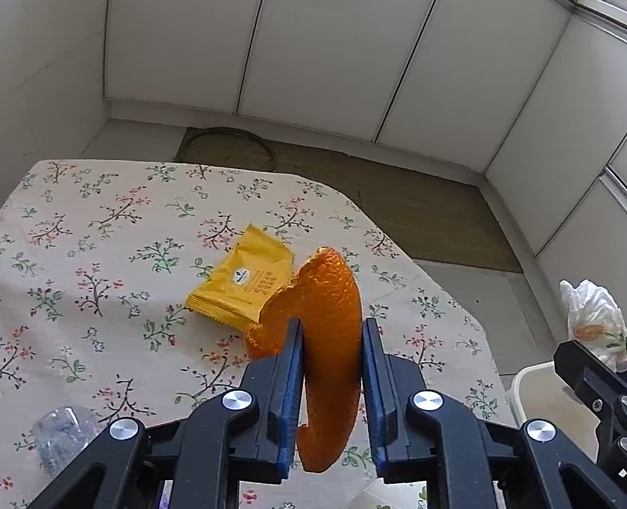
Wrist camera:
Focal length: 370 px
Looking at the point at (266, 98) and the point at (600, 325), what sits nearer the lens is the point at (600, 325).
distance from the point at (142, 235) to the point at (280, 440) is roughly 0.341 m
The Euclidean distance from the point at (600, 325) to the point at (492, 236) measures 0.991 m.
